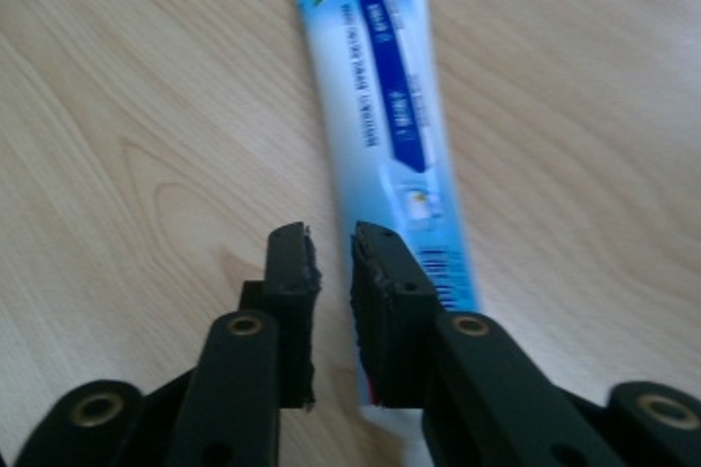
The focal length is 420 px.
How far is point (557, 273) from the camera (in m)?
0.14
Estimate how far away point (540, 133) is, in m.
0.16
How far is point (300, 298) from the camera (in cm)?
7.7
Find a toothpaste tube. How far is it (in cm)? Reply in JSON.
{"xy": [372, 57], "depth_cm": 15.2}
